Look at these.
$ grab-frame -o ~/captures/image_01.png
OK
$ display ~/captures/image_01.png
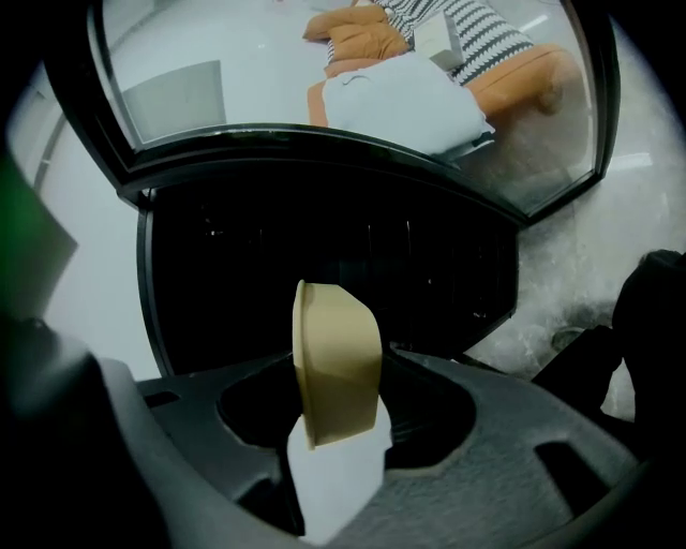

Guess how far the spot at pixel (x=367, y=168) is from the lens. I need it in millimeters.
~168 millimeters.
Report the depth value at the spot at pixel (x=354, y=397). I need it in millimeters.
~78 millimeters.
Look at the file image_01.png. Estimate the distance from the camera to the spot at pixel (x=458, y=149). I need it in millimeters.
~207 millimeters.
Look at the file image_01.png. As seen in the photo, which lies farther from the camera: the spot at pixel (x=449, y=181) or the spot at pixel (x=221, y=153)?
The spot at pixel (x=449, y=181).
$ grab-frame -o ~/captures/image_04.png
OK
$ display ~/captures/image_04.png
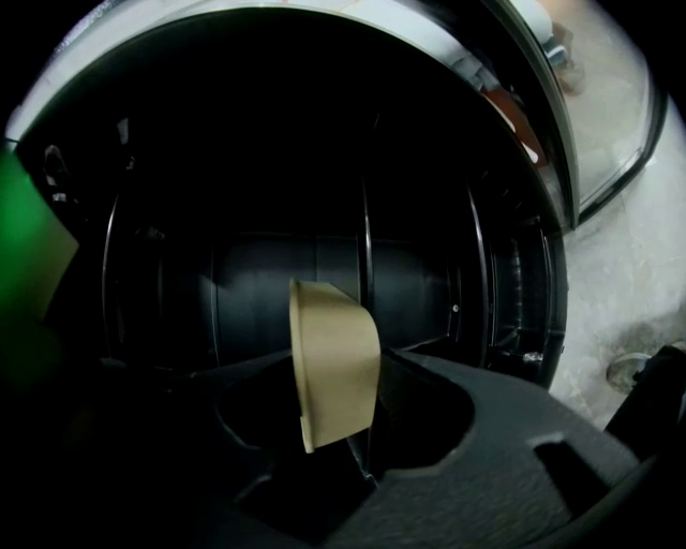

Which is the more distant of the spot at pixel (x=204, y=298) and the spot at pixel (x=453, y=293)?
The spot at pixel (x=453, y=293).
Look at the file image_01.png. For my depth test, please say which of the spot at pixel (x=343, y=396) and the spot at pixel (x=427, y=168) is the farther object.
The spot at pixel (x=427, y=168).
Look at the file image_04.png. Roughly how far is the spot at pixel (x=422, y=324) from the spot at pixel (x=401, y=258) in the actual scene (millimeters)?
~187 millimeters.
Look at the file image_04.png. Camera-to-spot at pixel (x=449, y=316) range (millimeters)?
~430 millimeters.
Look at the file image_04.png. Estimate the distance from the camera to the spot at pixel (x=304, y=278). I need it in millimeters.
~310 millimeters.
